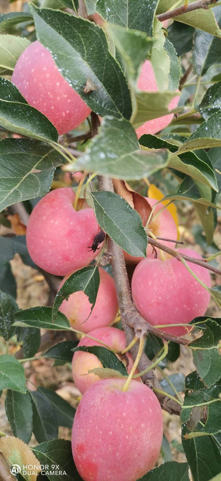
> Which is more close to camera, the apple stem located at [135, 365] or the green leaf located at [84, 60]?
green leaf
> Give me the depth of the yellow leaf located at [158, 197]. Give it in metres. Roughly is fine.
0.61
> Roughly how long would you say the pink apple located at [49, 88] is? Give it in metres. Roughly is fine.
0.07
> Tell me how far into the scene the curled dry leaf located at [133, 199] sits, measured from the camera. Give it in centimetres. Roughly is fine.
50
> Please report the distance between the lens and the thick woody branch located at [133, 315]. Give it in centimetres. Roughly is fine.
43
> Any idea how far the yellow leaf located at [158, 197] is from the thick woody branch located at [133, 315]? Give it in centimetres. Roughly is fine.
22
